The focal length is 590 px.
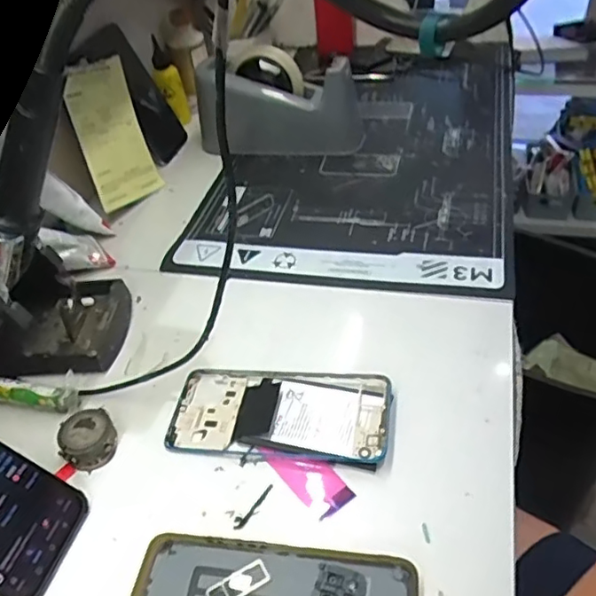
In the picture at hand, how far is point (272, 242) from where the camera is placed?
24.29 inches

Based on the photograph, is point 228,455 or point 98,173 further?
point 98,173

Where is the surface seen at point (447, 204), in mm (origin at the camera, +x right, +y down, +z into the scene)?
(159, -99, 632)

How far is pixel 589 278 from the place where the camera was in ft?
3.259

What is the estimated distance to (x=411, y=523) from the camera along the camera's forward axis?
0.379 metres

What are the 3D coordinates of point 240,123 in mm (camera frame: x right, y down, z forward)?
(-73, -222, 757)

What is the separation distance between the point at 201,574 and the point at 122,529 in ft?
0.223

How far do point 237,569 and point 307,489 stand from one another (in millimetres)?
70

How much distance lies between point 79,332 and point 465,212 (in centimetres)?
40.0

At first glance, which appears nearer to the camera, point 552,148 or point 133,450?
point 133,450

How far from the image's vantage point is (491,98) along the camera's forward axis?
0.824 metres

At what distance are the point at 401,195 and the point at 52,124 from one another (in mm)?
373

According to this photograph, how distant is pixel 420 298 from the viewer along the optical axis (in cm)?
53.5

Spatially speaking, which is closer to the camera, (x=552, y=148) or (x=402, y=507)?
(x=402, y=507)

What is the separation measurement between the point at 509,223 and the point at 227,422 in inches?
13.55

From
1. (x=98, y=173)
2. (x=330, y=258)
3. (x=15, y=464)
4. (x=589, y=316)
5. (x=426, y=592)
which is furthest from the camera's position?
(x=589, y=316)

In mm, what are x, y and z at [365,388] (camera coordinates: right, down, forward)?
(52, 69, 455)

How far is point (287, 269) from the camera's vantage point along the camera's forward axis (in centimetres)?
58.3

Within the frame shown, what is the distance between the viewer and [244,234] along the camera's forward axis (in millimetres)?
636

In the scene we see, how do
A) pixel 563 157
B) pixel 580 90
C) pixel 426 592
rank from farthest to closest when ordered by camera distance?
pixel 563 157
pixel 580 90
pixel 426 592

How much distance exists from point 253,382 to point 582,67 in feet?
4.234

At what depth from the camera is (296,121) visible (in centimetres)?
74.2

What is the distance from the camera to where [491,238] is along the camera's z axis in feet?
1.905
